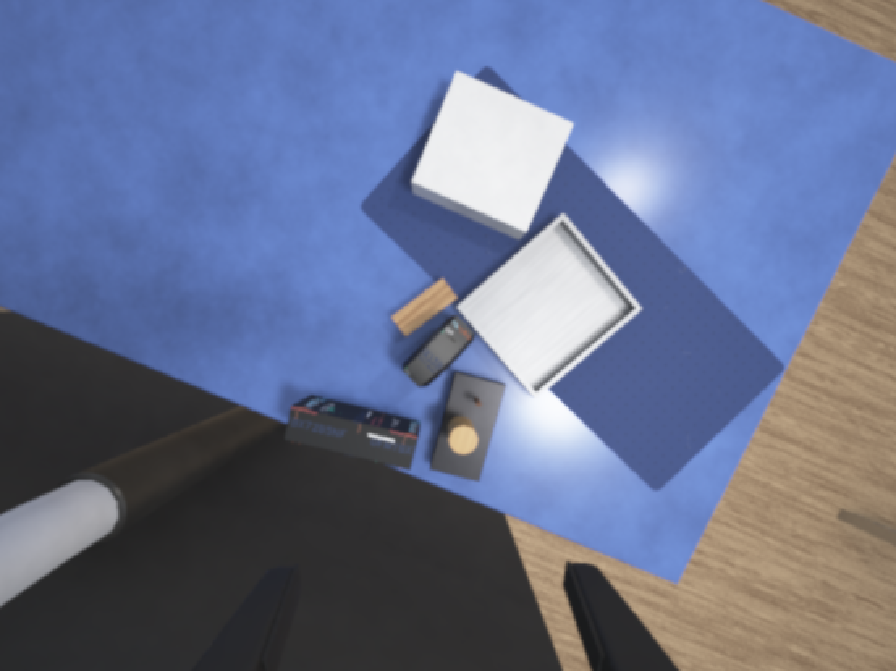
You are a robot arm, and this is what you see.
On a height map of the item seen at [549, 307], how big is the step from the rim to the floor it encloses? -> approx. 0.6 inches
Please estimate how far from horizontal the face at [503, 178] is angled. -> approx. 0°
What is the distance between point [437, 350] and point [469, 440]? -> approx. 4.0 inches
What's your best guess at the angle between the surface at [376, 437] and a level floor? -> approx. 1°
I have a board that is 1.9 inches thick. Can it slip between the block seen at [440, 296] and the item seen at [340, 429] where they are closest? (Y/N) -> Y
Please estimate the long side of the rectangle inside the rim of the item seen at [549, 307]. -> approx. 5.8 inches
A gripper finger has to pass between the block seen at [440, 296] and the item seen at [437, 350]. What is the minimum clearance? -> approx. 0.5 inches
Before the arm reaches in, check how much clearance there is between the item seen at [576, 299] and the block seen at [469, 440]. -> approx. 0.6 inches
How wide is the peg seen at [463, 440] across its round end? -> approx. 1.2 inches
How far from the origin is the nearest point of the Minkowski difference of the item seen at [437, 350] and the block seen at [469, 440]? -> approx. 0.6 inches
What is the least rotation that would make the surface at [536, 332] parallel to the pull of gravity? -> approx. 90°
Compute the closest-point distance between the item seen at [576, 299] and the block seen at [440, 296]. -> approx. 0.3 inches
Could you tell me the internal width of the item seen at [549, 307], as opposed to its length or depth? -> approx. 5.1 inches
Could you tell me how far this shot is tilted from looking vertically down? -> approx. 2°
